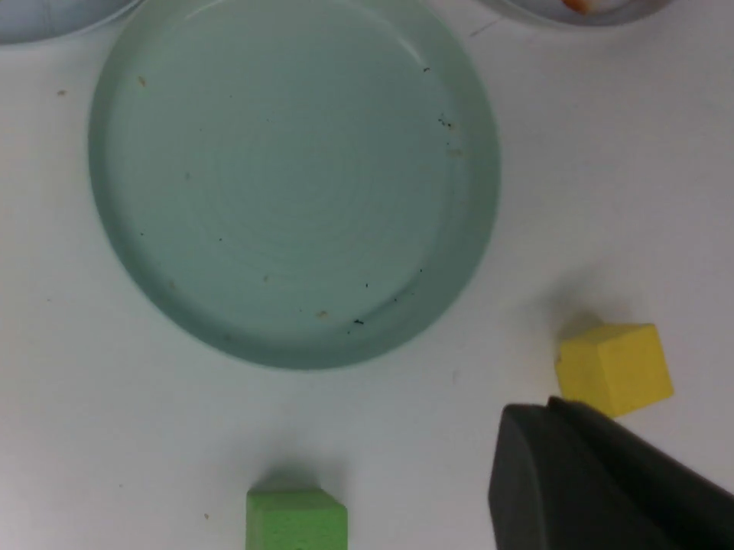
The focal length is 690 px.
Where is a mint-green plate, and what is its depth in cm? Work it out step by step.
Pixel: (293, 176)
Opposite edges: (92, 184), (498, 184)
Size in the image = 498 - 92 = 406 px
Physical size ≈ 19.1 cm
Depth = focal length · physical size / size in the image = 690 · 19.1 / 406 = 32.5 cm
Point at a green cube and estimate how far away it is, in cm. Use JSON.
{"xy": [297, 519], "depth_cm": 27.3}
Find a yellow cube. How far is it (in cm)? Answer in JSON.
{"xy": [614, 366], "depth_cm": 31.4}
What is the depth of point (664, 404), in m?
0.360
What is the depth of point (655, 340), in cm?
32.0
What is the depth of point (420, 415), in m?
0.326
